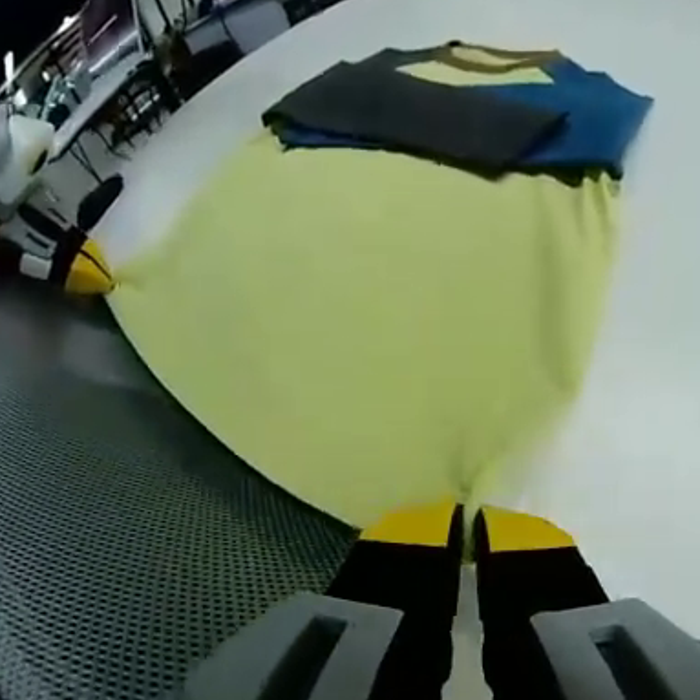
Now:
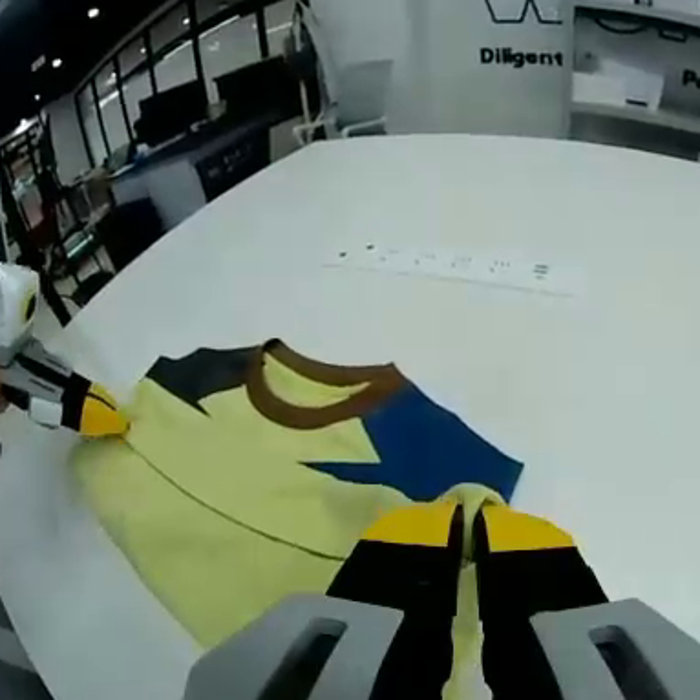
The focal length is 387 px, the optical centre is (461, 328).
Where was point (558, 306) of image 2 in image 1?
[666, 53]
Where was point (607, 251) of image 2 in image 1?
[699, 43]
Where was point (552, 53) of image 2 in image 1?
out of view
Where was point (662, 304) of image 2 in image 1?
out of view
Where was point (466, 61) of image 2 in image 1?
out of view
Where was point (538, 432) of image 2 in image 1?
[662, 93]
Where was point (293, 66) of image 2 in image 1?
out of view
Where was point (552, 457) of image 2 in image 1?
[673, 104]
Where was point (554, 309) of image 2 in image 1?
[664, 54]
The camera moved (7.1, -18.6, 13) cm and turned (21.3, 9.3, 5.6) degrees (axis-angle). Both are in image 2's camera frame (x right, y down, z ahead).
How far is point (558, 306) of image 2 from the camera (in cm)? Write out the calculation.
In image 1: (666, 53)
Lens distortion: too large to triangulate
Depth by eye ≈ 34.5 cm
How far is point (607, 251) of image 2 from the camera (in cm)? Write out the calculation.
In image 1: (699, 43)
Lens distortion: too large to triangulate
Depth by eye ≈ 41.8 cm
